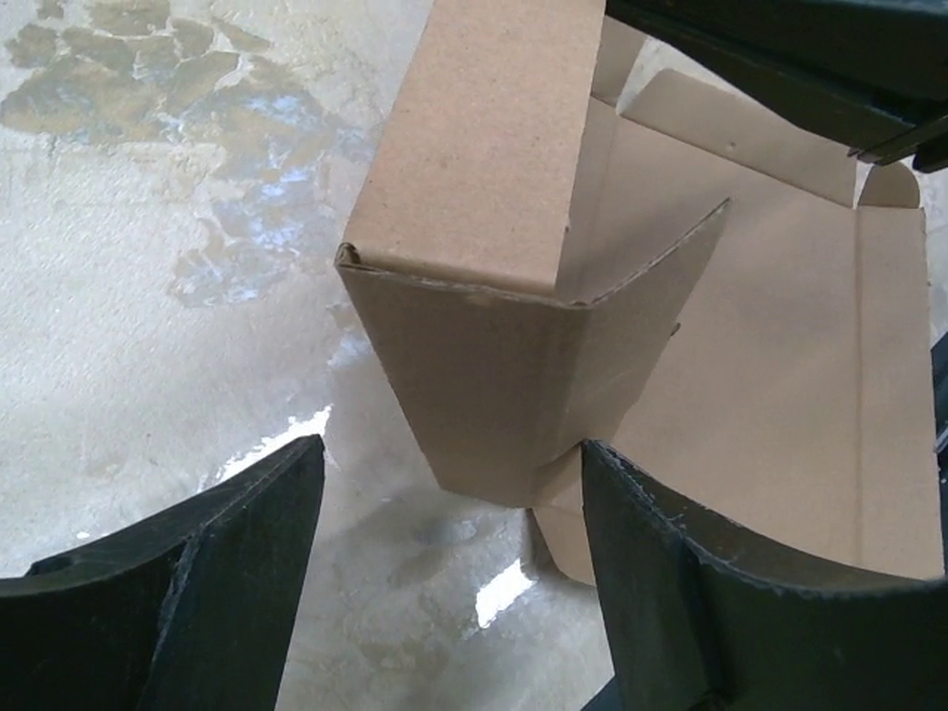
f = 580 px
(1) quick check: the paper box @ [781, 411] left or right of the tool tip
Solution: right
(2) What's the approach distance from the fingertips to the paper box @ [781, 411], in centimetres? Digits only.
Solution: 6.2
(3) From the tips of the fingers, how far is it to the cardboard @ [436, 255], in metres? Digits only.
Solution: 0.079
